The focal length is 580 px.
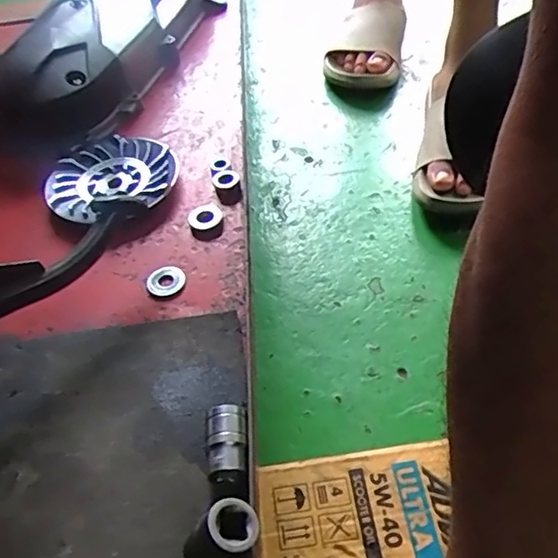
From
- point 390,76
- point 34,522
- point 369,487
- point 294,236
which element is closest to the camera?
point 34,522

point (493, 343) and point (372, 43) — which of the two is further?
point (372, 43)

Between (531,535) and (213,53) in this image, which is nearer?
(531,535)

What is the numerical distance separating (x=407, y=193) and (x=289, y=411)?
0.316 metres

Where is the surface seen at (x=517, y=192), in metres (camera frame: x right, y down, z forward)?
(0.090, -0.033, 0.220)

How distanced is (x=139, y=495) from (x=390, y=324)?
0.328 metres

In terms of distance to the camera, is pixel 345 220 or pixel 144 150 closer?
pixel 144 150

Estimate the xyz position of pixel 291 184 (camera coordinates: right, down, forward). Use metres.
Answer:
(0.016, -0.118, 0.730)

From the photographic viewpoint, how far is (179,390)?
372mm

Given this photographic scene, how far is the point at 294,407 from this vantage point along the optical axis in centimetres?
52.6

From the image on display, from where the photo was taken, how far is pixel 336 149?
767mm

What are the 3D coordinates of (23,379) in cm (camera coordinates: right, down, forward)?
(-17.2, 6.7, 39.1)

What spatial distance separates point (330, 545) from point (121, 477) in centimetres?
18.9

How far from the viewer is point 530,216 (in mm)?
215

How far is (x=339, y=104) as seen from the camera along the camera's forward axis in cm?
81.2

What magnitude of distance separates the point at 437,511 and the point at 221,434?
210 millimetres

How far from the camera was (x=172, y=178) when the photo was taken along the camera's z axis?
511mm

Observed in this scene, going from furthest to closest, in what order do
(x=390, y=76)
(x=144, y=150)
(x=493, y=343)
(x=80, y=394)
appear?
(x=390, y=76), (x=144, y=150), (x=80, y=394), (x=493, y=343)

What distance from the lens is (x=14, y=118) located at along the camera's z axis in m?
0.581

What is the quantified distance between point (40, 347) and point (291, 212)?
0.361m

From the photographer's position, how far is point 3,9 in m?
1.112

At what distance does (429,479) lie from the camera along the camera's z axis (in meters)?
0.455

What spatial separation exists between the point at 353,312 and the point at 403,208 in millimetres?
165
